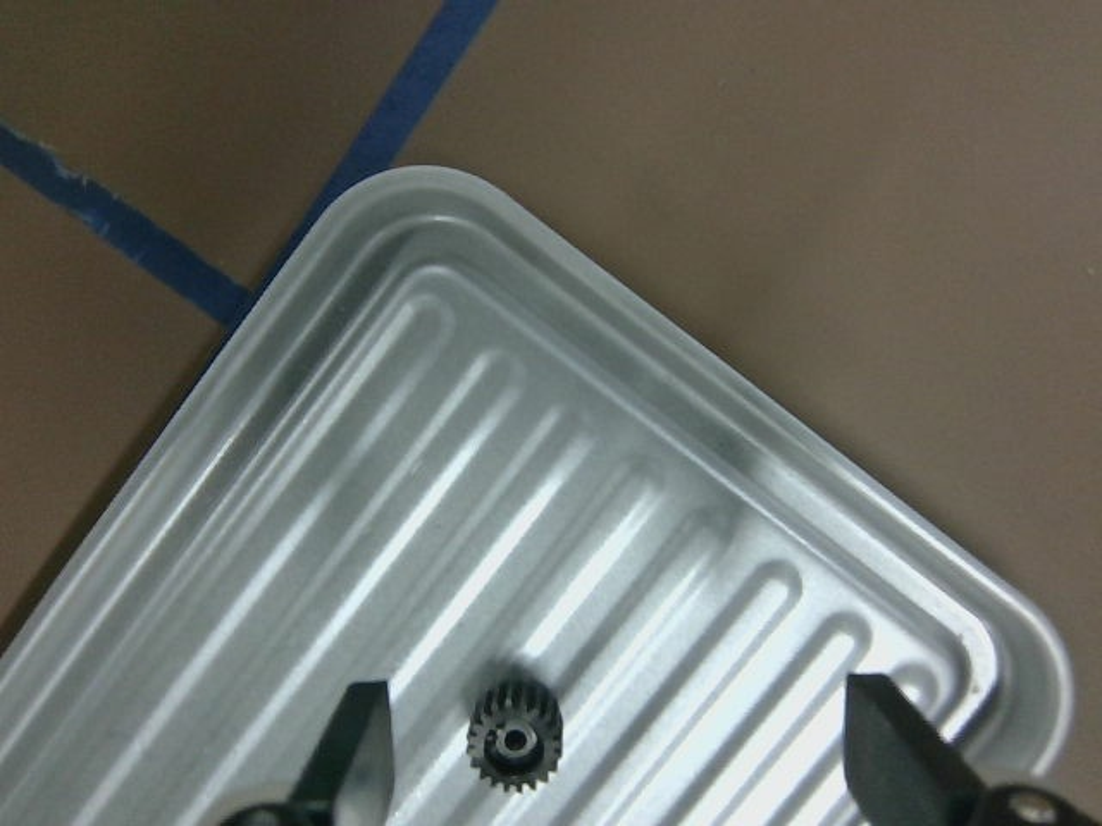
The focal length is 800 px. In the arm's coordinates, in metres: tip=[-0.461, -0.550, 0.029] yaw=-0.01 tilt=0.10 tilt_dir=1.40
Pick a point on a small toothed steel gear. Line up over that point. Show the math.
Small toothed steel gear: pixel (513, 739)
Where the gripper would land: (604, 661)
Offset right in the image ≈ -0.021 m
Offset up in the image ≈ -0.014 m
Image right, in the arm's axes = (cos(yaw), sin(yaw)) = (cos(-0.01), sin(-0.01)) = (1.000, -0.010)
Image up, in the arm's axes = (-sin(yaw), cos(yaw)) = (0.010, 1.000)
Move = offset right × image right + offset up × image up = -0.021 × (1.000, -0.010) + (-0.014) × (0.010, 1.000) = (-0.021, -0.014) m
Target = tip + move = (-0.461, -0.550) + (-0.021, -0.014) = (-0.482, -0.564) m
Distance to move = √((-0.021)² + (-0.014)²) = 0.025 m
Lined up before moving (within 0.02 m)? 0.025 ≥ 0.02, so no
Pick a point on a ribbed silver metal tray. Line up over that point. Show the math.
Ribbed silver metal tray: pixel (453, 468)
Where the gripper would land: (604, 661)
Offset right in the image ≈ -0.033 m
Offset up in the image ≈ 0.046 m
Image right, in the arm's axes = (cos(yaw), sin(yaw)) = (cos(-0.01), sin(-0.01)) = (1.000, -0.010)
Image up, in the arm's axes = (-sin(yaw), cos(yaw)) = (0.010, 1.000)
Move = offset right × image right + offset up × image up = -0.033 × (1.000, -0.010) + 0.046 × (0.010, 1.000) = (-0.033, 0.046) m
Target = tip + move = (-0.461, -0.550) + (-0.033, 0.046) = (-0.494, -0.504) m
Distance to move = √((-0.033)² + 0.046²) = 0.057 m
Lined up before moving (within 0.02 m)? 0.057 ≥ 0.02, so no
